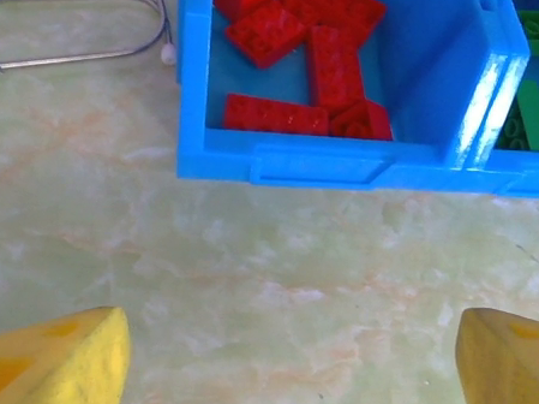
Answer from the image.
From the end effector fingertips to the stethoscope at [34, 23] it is 29.1 cm.
